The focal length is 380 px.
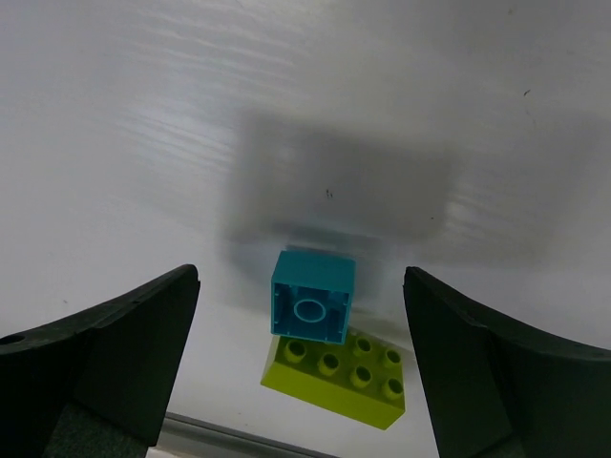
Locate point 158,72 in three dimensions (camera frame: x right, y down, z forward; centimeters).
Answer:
(-5.3, -5.3, 12.8)

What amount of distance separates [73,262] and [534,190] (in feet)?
0.680

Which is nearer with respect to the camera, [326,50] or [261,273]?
[326,50]

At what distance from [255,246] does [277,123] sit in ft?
0.185

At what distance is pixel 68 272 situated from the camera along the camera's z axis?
18.9 centimetres

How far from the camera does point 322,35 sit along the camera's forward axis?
4.53 inches

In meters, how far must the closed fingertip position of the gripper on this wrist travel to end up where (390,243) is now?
0.039

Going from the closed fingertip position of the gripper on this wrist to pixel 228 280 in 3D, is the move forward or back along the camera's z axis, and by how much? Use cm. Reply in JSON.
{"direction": "forward", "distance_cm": 2.8}

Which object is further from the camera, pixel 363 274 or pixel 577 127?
pixel 363 274

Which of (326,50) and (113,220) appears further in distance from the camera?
(113,220)

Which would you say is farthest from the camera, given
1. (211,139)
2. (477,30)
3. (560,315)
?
(560,315)

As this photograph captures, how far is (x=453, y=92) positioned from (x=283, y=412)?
208 millimetres

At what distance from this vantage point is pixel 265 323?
0.190m

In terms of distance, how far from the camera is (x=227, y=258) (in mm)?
170

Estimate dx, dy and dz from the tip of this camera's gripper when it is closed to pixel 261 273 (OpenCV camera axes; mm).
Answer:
(-18, 2, 23)

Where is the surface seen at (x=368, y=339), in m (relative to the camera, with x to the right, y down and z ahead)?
(0.027, 0.056, 0.185)

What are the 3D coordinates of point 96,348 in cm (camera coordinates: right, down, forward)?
(-4.8, 2.7, 8.2)

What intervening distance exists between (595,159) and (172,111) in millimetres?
147

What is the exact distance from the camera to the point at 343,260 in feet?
0.507

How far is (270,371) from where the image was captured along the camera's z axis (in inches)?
6.32

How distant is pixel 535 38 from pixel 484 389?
0.323 feet

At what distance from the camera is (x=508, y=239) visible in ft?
0.478

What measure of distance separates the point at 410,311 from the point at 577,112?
0.283ft

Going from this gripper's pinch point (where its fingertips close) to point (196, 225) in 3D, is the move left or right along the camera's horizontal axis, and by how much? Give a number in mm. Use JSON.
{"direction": "left", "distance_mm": 45}

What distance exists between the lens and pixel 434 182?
13.7 centimetres

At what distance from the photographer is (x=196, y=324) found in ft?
0.650

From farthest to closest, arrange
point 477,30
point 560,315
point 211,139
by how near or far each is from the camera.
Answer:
point 560,315 > point 211,139 > point 477,30
